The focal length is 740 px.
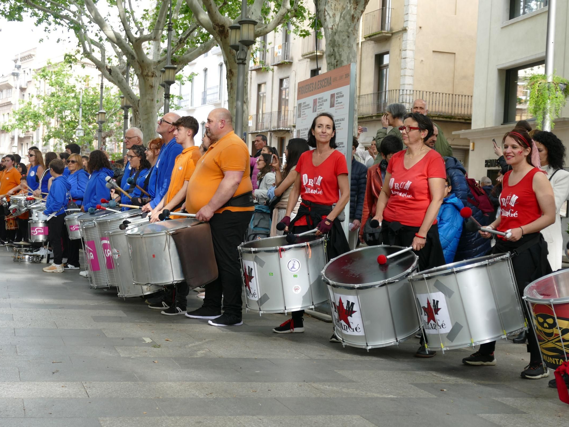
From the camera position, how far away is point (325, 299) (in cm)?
666

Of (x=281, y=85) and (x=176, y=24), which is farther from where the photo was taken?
(x=281, y=85)

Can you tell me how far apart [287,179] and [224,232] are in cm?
95

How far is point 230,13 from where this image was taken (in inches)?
1051

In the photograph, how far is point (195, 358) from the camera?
19.2 ft

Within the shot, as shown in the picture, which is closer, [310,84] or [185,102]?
[310,84]

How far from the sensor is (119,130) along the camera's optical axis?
7076 cm

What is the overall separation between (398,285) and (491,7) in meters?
23.0

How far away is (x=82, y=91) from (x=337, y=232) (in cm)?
6596

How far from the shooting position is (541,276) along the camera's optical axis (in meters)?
5.69

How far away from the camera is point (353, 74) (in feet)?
26.0

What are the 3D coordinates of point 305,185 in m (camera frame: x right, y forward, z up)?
(0.21, 7.22, 0.27)

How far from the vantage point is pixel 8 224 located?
599 inches

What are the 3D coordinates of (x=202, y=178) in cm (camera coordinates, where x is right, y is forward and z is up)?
(-84, 756, 36)

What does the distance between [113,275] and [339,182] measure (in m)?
2.97

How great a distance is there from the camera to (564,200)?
22.6 ft

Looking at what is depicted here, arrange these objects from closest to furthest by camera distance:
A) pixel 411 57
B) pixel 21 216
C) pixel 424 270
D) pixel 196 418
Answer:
1. pixel 196 418
2. pixel 424 270
3. pixel 21 216
4. pixel 411 57

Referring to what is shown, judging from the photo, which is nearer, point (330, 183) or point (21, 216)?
point (330, 183)

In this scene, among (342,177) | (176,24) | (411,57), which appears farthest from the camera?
(411,57)

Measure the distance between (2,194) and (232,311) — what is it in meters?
11.2

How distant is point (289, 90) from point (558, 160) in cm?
3607

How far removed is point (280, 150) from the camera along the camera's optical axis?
43126 millimetres

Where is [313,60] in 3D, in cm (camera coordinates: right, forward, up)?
(152, 3902, 807)
